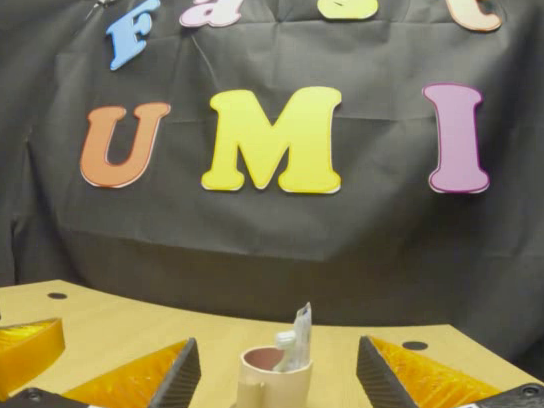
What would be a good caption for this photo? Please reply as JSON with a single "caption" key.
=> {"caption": "A gripper approaches a cup on a wooden table before a black backdrop with bright letters"}
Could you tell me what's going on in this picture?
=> A gripper with orange-yellow fingers faces a small cup with something sticking out of it on a light wooden table, in front of a dark cloth decorated with colorful letters.
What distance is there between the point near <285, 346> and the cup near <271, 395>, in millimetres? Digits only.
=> 80
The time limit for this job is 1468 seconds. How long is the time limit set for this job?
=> 1468 seconds
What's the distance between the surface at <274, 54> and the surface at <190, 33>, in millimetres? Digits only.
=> 348
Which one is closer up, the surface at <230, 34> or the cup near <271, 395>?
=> cup near <271, 395>
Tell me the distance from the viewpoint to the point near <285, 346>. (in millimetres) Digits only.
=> 231
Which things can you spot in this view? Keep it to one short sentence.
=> A table, a cup holding a clear and white item, gripper fingers, a dark cloth and colorful letters.
